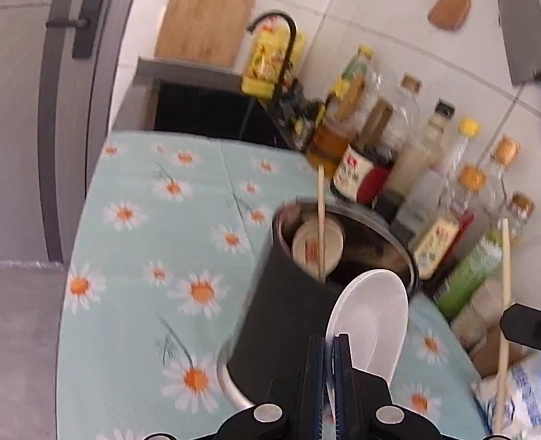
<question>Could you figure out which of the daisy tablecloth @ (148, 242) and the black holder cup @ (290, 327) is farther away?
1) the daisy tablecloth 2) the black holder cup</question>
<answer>1</answer>
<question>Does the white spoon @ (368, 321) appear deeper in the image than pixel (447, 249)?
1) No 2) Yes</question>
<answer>1</answer>
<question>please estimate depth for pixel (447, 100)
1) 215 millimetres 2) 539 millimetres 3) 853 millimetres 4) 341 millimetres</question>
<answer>2</answer>
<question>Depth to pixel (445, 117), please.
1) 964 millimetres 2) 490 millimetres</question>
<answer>2</answer>
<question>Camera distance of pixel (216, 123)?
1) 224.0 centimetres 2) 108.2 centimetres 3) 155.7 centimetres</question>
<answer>2</answer>
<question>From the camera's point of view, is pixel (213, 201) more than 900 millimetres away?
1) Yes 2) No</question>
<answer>2</answer>
